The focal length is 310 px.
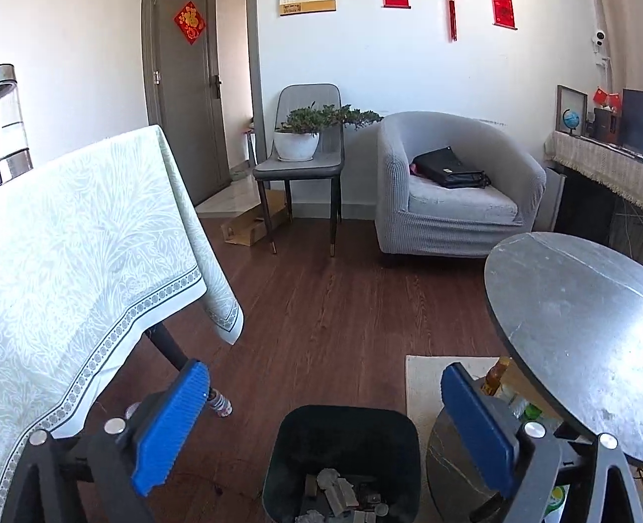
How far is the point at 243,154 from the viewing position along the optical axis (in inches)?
120.47

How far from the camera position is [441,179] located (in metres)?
1.232

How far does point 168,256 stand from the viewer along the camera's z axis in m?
0.418

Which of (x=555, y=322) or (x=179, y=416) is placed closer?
(x=179, y=416)

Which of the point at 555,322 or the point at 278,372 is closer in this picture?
the point at 555,322

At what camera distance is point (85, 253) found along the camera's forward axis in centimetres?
28.7

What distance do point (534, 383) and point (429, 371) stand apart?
0.677 meters

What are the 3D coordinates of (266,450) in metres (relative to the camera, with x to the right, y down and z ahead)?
(-0.139, 0.467, 0.647)

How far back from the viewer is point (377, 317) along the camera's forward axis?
1072mm

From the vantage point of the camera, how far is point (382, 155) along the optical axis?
3.521 ft

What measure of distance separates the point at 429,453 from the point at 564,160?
5.447 ft

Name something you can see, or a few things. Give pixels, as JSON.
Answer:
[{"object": "cloth-covered table", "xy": [52, 273]}]

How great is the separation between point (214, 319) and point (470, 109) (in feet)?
5.406

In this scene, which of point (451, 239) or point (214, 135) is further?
point (214, 135)

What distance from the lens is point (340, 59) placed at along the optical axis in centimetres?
140.9

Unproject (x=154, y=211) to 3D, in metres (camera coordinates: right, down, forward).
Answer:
(-0.242, -0.075, 0.392)

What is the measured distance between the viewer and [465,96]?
1377 millimetres

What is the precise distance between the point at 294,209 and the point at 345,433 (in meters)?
1.552
